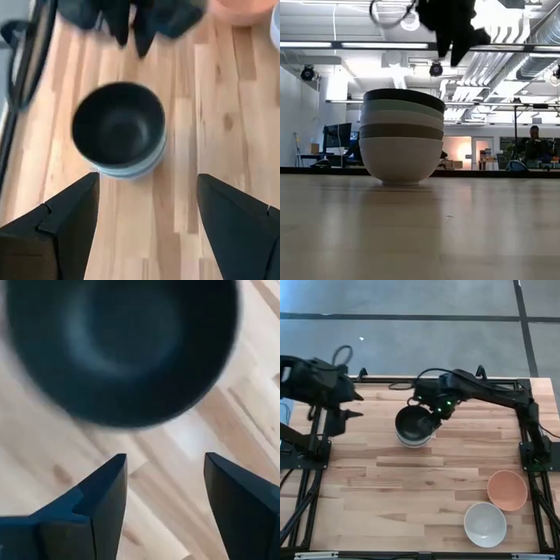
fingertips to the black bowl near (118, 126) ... 33.6 cm
